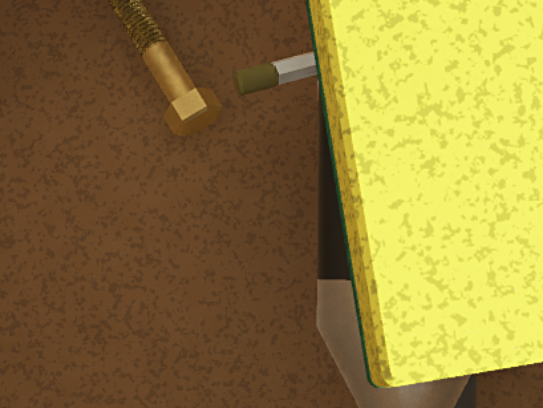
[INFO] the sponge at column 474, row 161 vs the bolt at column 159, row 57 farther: The bolt
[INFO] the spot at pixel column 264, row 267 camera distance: 60.3 centimetres
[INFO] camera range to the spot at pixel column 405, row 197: 41.1 centimetres
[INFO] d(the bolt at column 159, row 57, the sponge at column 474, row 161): 22.5 centimetres
